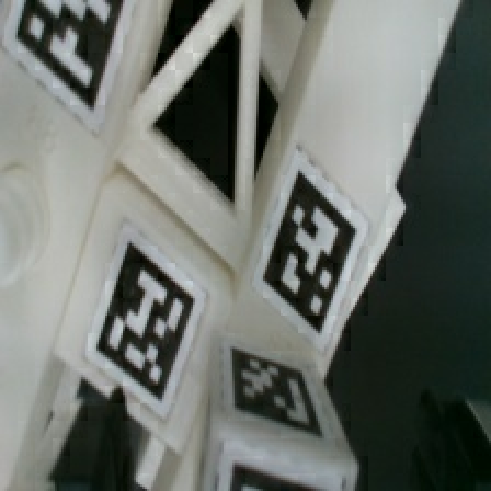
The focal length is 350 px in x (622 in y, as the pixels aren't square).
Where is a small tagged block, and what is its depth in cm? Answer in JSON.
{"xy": [314, 237], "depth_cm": 10.3}
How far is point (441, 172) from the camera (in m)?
0.200
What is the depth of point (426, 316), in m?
0.212
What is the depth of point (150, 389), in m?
0.105
